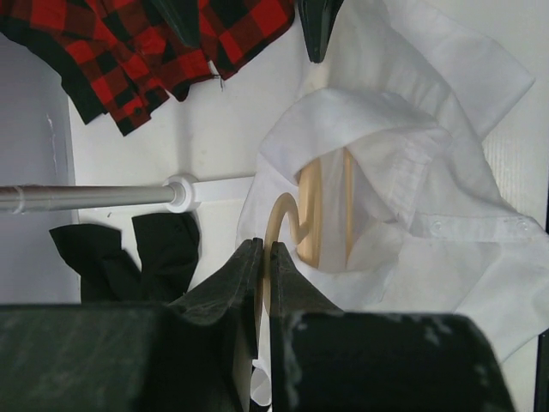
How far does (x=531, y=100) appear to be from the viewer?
36.8 centimetres

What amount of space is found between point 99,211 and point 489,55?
61.0cm

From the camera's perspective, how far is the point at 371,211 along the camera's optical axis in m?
0.304

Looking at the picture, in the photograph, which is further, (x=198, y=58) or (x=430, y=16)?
(x=198, y=58)

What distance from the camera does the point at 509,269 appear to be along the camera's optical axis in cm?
35.7

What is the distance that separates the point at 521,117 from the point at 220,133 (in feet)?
1.235

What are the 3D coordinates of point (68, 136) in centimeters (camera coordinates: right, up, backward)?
(-36.8, 12.8, -58.3)

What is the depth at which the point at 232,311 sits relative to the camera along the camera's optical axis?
0.242 ft

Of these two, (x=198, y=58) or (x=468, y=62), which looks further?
(x=198, y=58)

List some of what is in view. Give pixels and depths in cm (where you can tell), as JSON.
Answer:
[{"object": "hanger", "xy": [309, 215]}, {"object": "shirt", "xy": [413, 172], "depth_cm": 27.4}]

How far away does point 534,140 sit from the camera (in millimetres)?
371

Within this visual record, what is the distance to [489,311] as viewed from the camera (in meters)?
0.371

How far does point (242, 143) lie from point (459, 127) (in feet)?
0.903

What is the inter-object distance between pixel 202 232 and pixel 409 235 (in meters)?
0.299

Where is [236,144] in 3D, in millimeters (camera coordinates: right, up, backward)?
(-60, 93, -484)

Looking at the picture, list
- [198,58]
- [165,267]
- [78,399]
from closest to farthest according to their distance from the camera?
[78,399]
[198,58]
[165,267]

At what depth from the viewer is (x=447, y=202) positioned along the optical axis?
0.366 meters

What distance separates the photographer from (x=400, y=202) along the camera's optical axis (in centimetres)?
28.5
